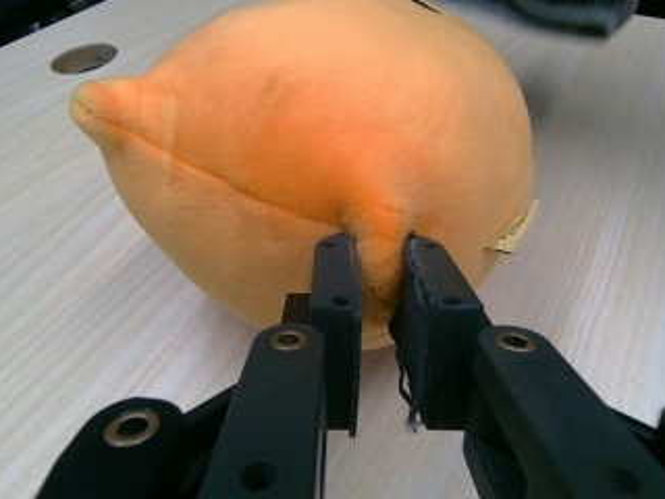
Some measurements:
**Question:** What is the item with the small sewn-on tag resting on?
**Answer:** A light wood-grain table

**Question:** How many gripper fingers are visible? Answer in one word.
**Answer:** Two

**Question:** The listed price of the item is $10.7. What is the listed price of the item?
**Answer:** $10.7

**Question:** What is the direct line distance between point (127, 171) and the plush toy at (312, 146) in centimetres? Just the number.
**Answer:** 4

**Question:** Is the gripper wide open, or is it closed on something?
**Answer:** The gripper is closed on part of the soft orange object.

